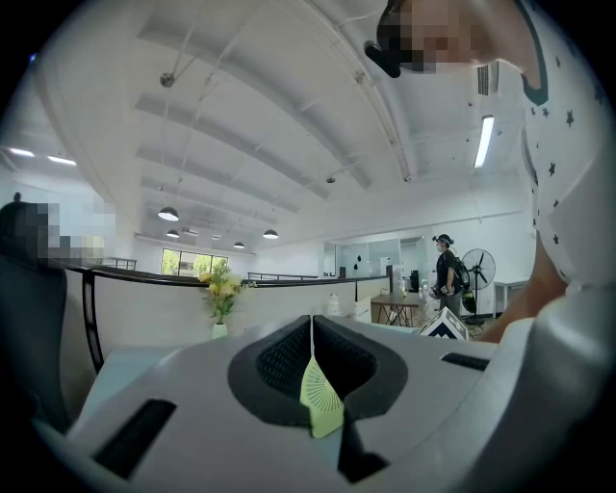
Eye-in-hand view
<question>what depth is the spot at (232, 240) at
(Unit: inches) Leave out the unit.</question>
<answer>223</answer>
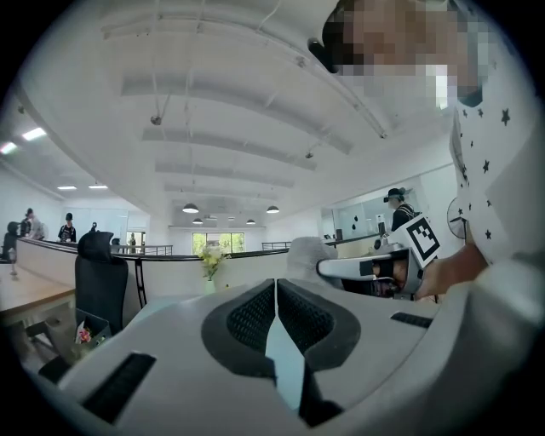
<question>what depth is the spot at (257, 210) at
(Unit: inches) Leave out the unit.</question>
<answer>261</answer>
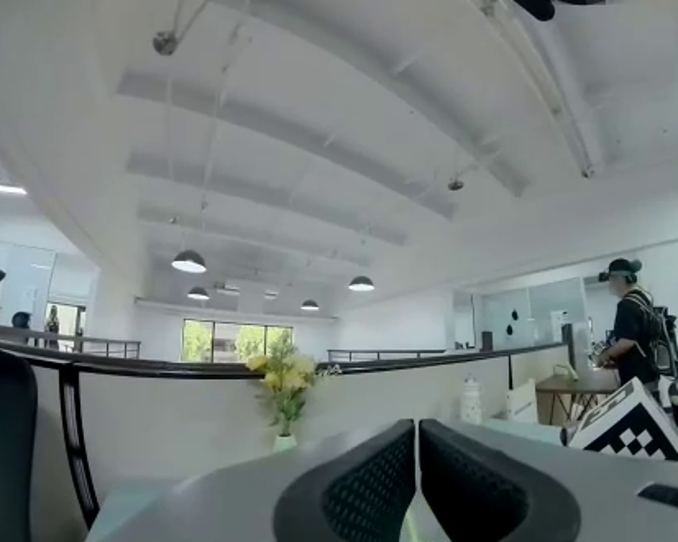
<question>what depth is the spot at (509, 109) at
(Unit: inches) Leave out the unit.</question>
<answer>83</answer>
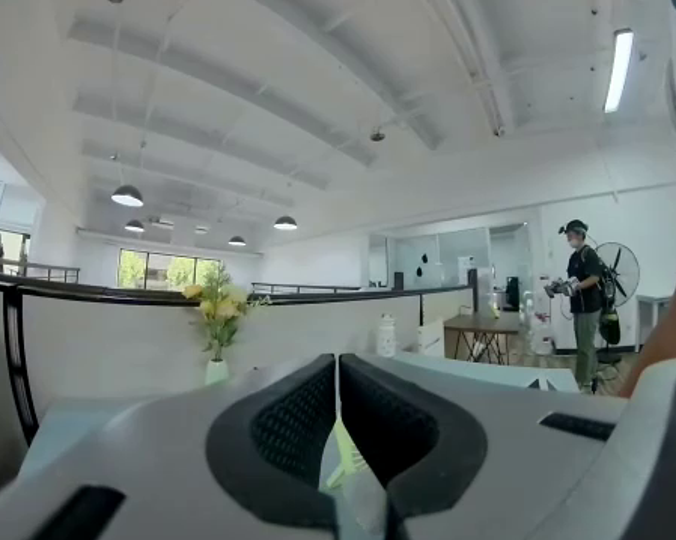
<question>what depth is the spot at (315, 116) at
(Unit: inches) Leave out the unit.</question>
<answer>124</answer>
